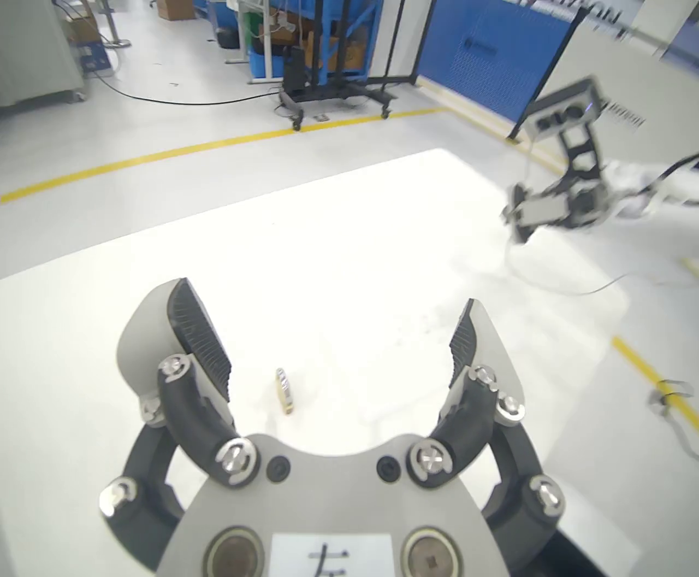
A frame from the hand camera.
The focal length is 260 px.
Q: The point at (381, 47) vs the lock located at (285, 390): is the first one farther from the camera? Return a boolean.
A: true
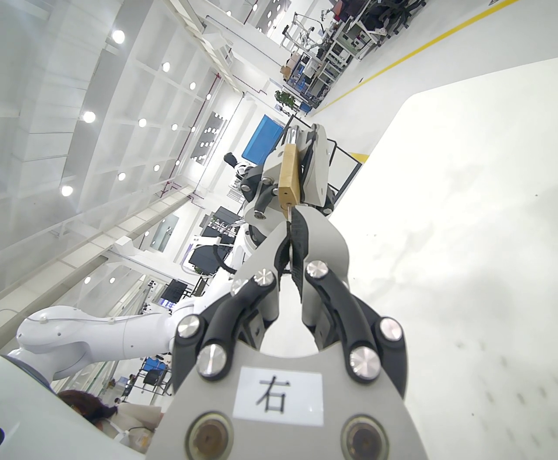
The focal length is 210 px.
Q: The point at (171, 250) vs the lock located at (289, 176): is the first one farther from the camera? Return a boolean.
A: true
